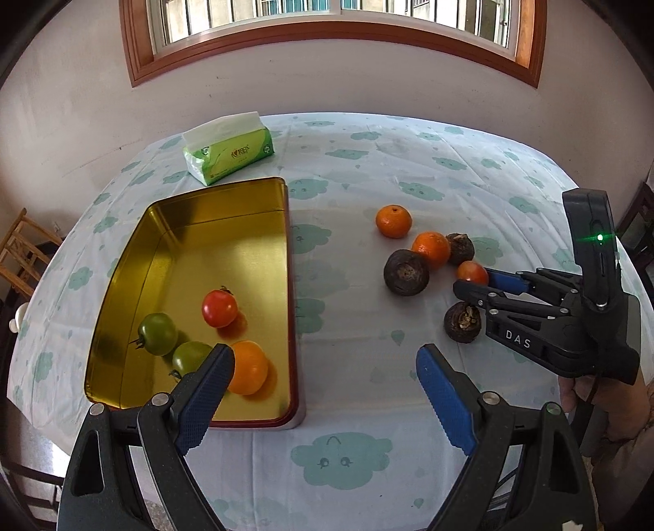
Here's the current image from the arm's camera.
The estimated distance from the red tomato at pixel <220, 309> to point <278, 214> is 145 mm.
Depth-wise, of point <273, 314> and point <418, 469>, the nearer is point <418, 469>.
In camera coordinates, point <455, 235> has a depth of 234 mm.
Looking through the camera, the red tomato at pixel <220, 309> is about 187 mm away.
